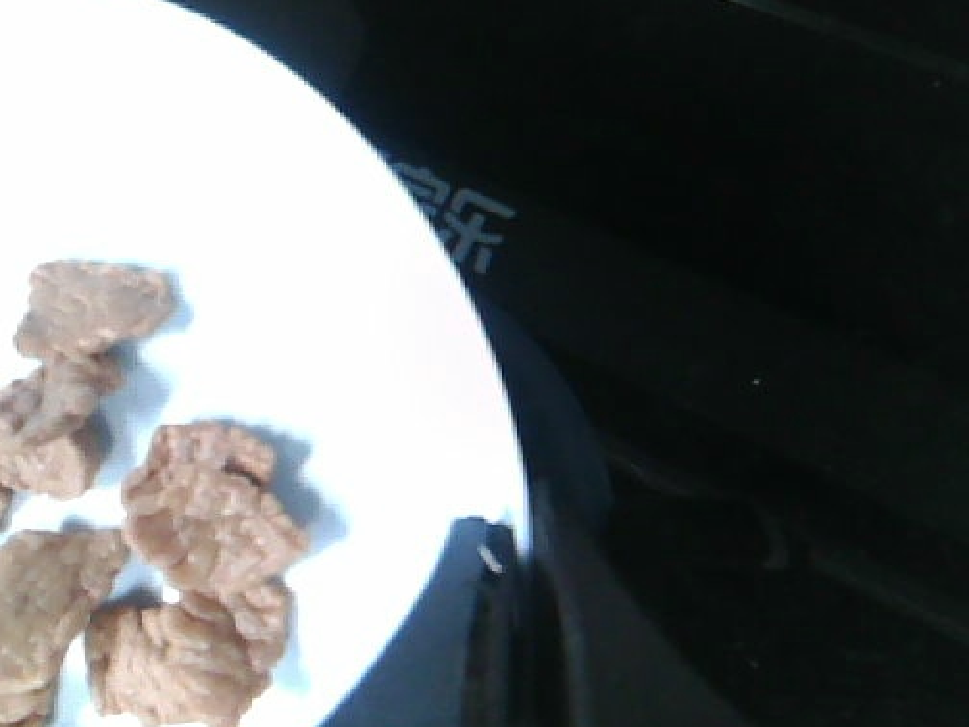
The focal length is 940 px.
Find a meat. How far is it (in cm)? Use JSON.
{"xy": [87, 306], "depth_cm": 14.2}
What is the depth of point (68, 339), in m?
0.14
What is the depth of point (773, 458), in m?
0.17
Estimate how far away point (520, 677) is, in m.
0.09
